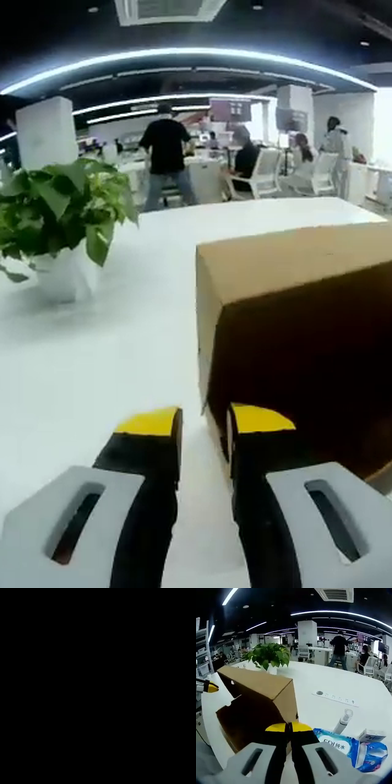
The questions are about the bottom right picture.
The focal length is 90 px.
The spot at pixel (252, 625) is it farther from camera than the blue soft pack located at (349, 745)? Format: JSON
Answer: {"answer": true}
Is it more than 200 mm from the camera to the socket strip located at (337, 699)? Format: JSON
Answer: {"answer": true}
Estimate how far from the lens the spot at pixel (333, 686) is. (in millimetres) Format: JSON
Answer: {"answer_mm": 558}
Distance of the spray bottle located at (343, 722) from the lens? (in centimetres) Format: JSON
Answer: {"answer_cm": 20.7}
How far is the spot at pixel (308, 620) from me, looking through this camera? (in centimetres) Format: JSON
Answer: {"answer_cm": 428.0}
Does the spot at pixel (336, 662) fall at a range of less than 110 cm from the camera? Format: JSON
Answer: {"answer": false}
